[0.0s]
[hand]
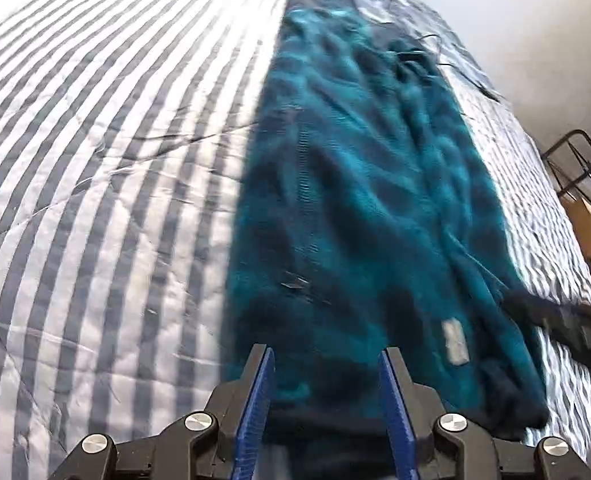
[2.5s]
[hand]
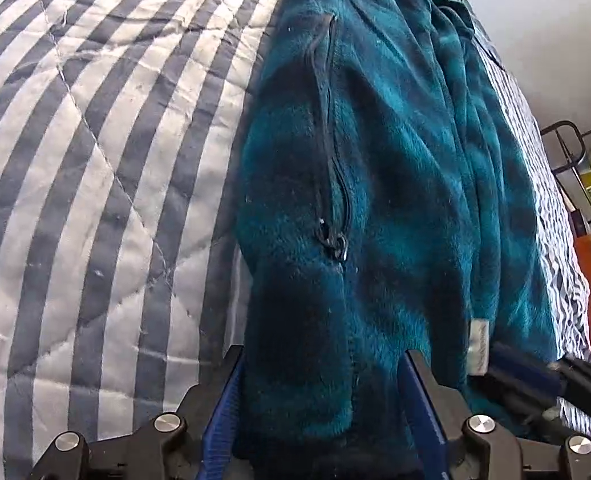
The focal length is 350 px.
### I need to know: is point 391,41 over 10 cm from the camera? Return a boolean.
True

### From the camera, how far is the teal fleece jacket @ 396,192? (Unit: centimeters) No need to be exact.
~16 cm

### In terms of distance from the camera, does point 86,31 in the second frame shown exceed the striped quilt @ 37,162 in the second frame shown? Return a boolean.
True

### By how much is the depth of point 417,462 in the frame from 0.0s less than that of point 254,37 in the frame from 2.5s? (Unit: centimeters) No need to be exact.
14 cm

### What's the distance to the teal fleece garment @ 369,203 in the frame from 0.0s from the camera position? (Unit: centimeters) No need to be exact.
~26 cm

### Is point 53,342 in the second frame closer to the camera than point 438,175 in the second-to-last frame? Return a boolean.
True

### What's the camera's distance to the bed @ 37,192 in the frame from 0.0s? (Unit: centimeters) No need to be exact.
~19 cm

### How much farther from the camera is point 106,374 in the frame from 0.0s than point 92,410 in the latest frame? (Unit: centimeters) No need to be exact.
7 cm

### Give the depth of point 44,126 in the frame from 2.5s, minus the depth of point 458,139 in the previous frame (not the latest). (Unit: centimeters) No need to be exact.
-29 cm

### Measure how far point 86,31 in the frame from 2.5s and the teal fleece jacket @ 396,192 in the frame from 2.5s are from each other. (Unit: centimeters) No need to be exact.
~18 cm

